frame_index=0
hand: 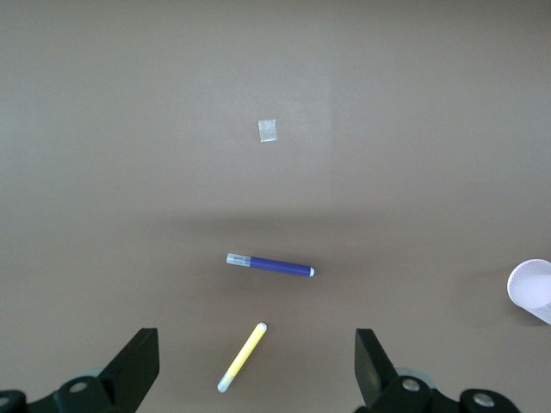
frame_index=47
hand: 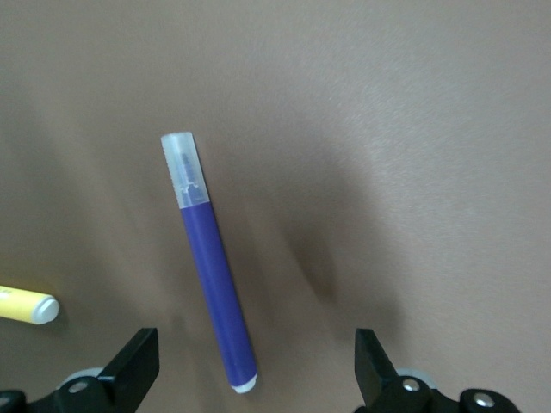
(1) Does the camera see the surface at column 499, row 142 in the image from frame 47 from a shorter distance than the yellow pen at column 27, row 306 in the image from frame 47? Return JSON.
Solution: {"estimate": true}
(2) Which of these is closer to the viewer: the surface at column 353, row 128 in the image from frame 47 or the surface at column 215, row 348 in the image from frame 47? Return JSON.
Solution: {"estimate": "surface at column 353, row 128 in the image from frame 47"}
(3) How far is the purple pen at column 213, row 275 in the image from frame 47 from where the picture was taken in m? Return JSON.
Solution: {"estimate_m": 0.165}
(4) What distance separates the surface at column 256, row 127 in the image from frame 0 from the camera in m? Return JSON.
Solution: {"estimate_m": 0.483}
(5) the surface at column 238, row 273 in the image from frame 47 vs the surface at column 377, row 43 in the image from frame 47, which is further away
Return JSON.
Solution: {"estimate": "surface at column 238, row 273 in the image from frame 47"}
